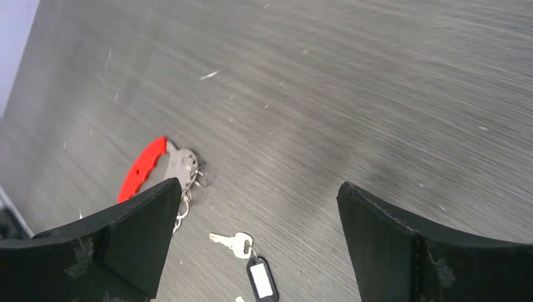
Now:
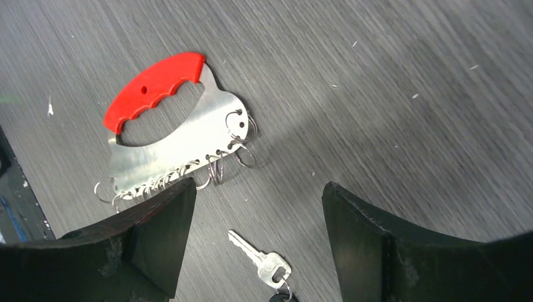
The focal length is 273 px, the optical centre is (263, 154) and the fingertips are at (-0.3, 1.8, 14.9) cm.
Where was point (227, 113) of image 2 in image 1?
[183, 158]
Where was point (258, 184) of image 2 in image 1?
[216, 194]
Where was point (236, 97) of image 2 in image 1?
[186, 149]
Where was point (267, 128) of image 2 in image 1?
[209, 159]
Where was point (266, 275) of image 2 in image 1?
[239, 251]
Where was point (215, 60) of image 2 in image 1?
[172, 136]
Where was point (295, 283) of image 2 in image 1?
[259, 247]
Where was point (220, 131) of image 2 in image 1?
[182, 172]
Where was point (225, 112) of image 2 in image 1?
[182, 159]
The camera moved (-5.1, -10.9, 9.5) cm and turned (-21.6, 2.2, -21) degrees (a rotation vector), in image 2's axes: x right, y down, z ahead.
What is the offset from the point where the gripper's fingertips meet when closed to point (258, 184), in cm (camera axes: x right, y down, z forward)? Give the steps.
Match in image 1: (216, 194)
Lens distortion: small
With the camera's turn undone = (216, 194) rotated by (21.6, -2.2, 21) degrees = (211, 69)
Disparity in y = 69 - 184 = -115 px
Pixels from centre = 69 - 154 = -85 px
Depth = (focal length * move down - pixels from centre * move ahead) / disparity = (273 * (-10.9) - (-85) * 9.5) / (-115) = (-2975.7 - (-807.5)) / (-115) = -2168.2 / (-115) = 18.9 cm
Right of the camera = (x - centre x) * depth / focal length = (258 - 263) * 18.9 / 273 = -0.3 cm
Down from the camera = (y - centre y) * depth / focal length = (184 - 154) * 18.9 / 273 = 2.1 cm
From the fingertips = (right, down, depth) - fingertips = (-0.3, 2.1, 18.9) - (-0.3, 1.8, 14.9) = (0.0, 0.3, 4.0) cm
Between the fingers? no
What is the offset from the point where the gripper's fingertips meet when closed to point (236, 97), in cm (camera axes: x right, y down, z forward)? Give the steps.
Match in image 1: (186, 149)
Lens distortion: small
With the camera's turn undone = (186, 149) rotated by (21.6, -2.2, 21) degrees = (194, 8)
Disparity in y = 8 - 97 = -89 px
Pixels from centre = 8 - 154 = -146 px
Depth = (focal length * move down - pixels from centre * move ahead) / disparity = (273 * (-10.9) - (-146) * 9.5) / (-89) = (-2975.7 - (-1387)) / (-89) = -1588.7 / (-89) = 17.9 cm
Right of the camera = (x - centre x) * depth / focal length = (236 - 263) * 17.9 / 273 = -1.8 cm
Down from the camera = (y - centre y) * depth / focal length = (97 - 154) * 17.9 / 273 = -3.7 cm
From the fingertips = (right, down, depth) - fingertips = (-1.8, -3.7, 17.9) - (-0.3, 1.8, 14.9) = (-1.5, -5.5, 3.0) cm
Between the fingers? no
